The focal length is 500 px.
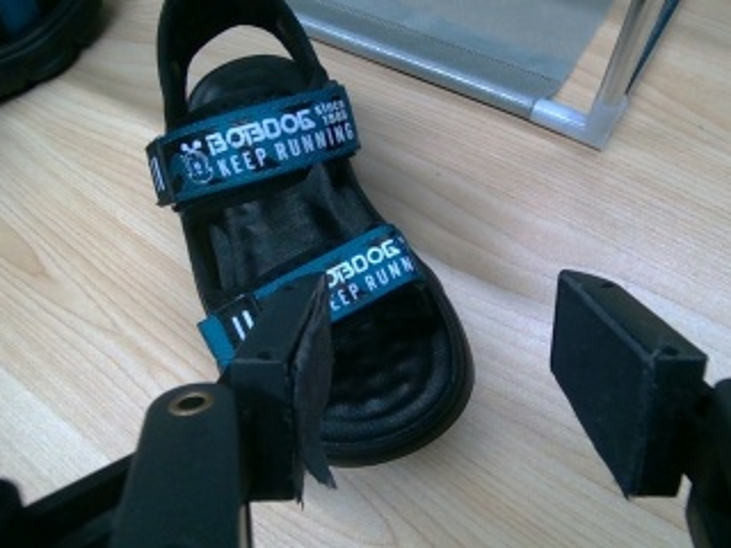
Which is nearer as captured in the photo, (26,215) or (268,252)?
(268,252)

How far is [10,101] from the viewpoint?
0.948ft

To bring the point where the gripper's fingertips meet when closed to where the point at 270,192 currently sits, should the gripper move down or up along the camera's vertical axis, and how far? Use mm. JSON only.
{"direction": "up", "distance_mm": 30}

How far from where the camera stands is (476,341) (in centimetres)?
19.1

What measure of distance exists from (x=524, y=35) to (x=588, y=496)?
217 mm

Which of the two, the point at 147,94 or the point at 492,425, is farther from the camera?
the point at 147,94

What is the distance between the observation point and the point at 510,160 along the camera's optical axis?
0.221 meters

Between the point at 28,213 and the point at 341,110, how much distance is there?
0.193m

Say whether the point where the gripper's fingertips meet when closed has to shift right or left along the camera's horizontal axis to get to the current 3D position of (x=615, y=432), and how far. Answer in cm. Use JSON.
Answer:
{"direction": "right", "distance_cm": 2.3}

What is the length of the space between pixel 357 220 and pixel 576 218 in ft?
0.318

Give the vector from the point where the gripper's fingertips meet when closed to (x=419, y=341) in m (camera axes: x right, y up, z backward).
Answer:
(0.001, -0.016, -0.052)

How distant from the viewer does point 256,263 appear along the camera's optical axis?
16.4 cm

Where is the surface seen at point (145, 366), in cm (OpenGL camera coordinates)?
(-9.0, -3.8, -21.0)

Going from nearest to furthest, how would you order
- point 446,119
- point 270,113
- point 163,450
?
point 163,450
point 270,113
point 446,119

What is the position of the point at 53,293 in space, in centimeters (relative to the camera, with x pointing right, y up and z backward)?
(-13.9, -0.9, -23.2)

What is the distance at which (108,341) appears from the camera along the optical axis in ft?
0.712

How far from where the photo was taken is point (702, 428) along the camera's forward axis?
0.065 metres

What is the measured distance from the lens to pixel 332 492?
177 mm

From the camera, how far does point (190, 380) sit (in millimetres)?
204

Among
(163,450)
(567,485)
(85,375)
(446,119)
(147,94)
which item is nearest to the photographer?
(163,450)

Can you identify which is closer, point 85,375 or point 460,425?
point 460,425

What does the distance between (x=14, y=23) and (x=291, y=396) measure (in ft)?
1.010

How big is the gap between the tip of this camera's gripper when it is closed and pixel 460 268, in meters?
0.096

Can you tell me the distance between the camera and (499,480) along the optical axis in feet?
0.555

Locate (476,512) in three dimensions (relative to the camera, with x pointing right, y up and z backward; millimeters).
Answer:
(38, -81, -166)

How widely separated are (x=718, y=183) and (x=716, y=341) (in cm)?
7.1

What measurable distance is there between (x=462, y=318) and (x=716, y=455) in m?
0.135
